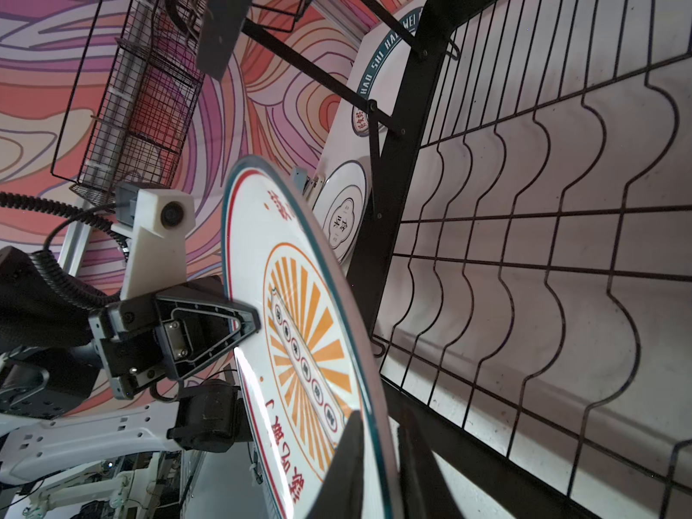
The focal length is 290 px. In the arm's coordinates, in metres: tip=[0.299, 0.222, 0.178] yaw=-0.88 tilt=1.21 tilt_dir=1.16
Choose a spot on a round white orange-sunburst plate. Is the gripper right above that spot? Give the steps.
Round white orange-sunburst plate: pixel (305, 363)
Spot straight below the gripper: (555, 427)
Error right in the image: about -0.060 m
Error up in the image: about 0.028 m
Image right, in the arm's axes = (cos(yaw), sin(yaw)) = (cos(-0.88), sin(-0.88)) = (0.637, -0.771)
Image up, in the arm's axes = (-sin(yaw), cos(yaw)) = (0.771, 0.637)
Move = error right * image right + error up * image up = -0.060 * (0.637, -0.771) + 0.028 * (0.771, 0.637) = (-0.017, 0.064) m
New position = tip + move = (0.299, 0.222) + (-0.017, 0.064) = (0.282, 0.286) m
Length of the move = sqrt((-0.017)^2 + 0.064^2) = 0.066 m
Lined up (within 0.02 m)? 0.066 >= 0.02, so no
